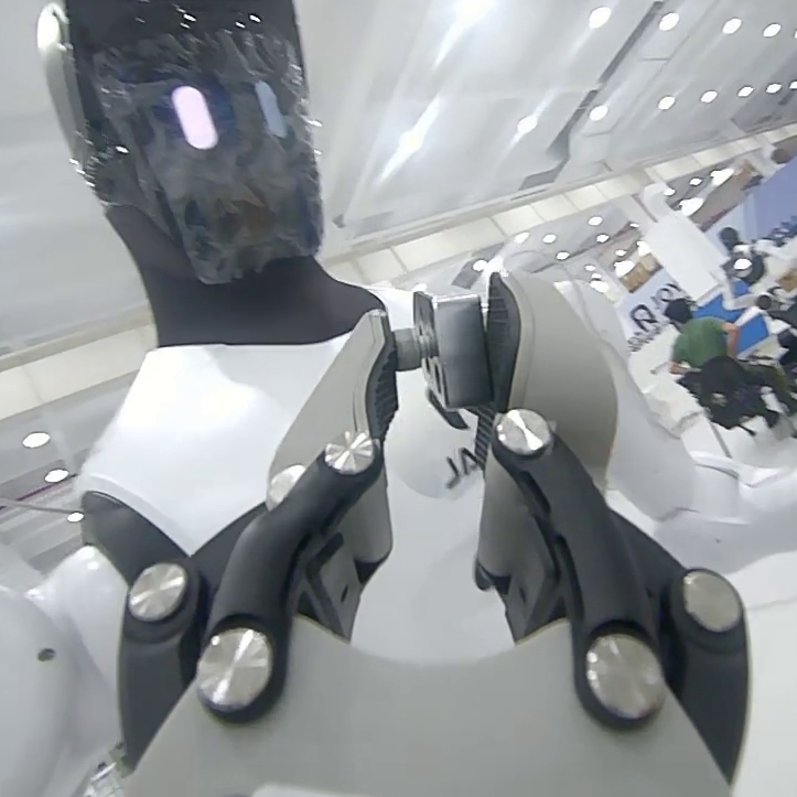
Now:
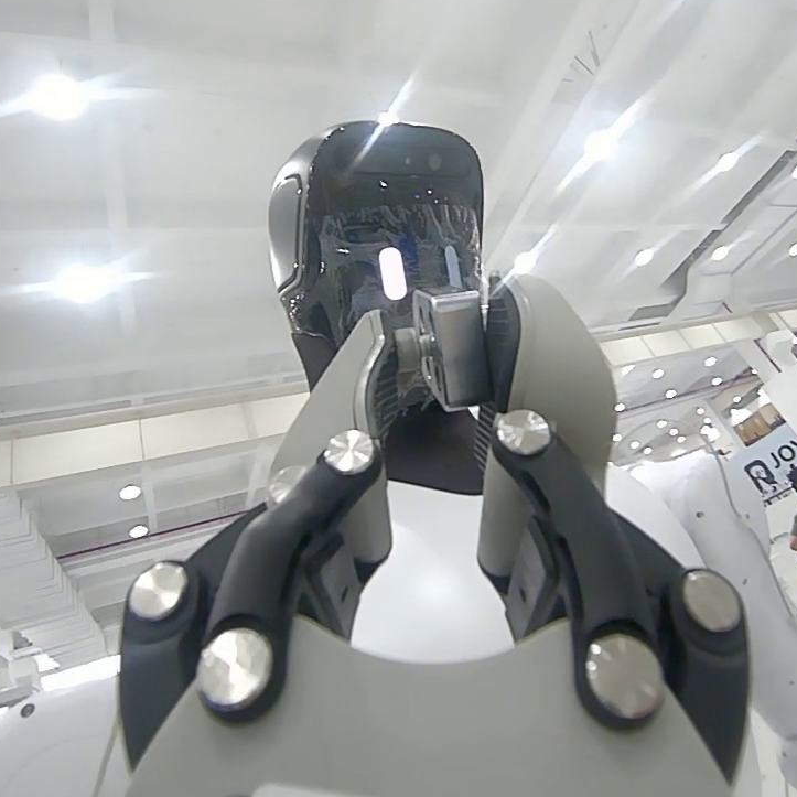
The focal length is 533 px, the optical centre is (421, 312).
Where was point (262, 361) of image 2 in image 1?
hidden
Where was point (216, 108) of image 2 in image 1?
out of view
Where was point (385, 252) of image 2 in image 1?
[180, 93]
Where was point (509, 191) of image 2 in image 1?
[386, 64]
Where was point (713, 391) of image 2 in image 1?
[600, 248]
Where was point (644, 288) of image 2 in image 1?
[530, 156]
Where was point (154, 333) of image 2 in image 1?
[22, 269]
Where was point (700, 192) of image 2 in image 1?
[575, 51]
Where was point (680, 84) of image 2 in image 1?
out of view
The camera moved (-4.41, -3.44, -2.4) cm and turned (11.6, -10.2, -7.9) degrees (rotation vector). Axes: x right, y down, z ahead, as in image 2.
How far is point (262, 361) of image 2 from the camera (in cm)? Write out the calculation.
Same point in image 1: hidden, so can't triangulate
Estimated depth ≈ 465.2 cm
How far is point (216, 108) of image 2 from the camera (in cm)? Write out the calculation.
Same point in image 1: out of view, so can't triangulate
Estimated depth ≈ 317.1 cm
